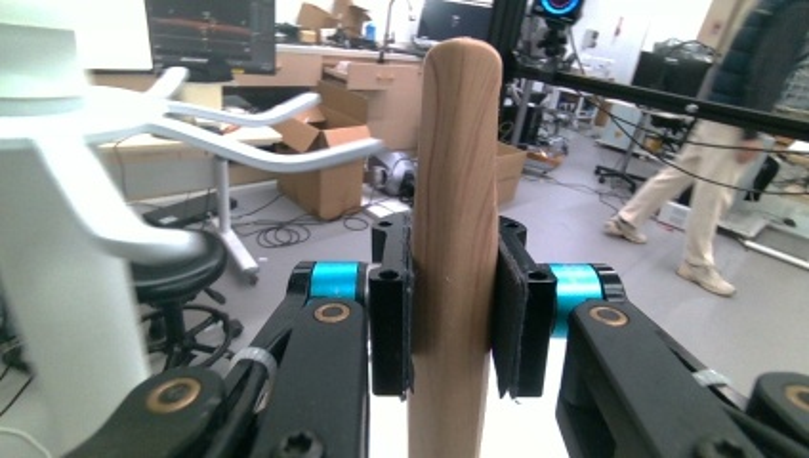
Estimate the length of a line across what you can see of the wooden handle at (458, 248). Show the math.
True span ≈ 1.8 cm
Edge pixels: (412, 247), (494, 249)
Span in the image = √((494 - 412)² + (249 - 247)²) = 82 px
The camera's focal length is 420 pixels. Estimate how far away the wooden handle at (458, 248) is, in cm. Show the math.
Distance from the camera = focal length × true span / span in the image = 420 × 1.8 / 82 = 9.2 cm
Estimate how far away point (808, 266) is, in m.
2.593
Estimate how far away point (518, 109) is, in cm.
339.8
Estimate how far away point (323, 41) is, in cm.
270.3
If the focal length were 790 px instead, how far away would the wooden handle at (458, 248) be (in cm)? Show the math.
Distance from the camera = focal length × true span / span in the image = 790 × 1.8 / 82 = 17.3 cm
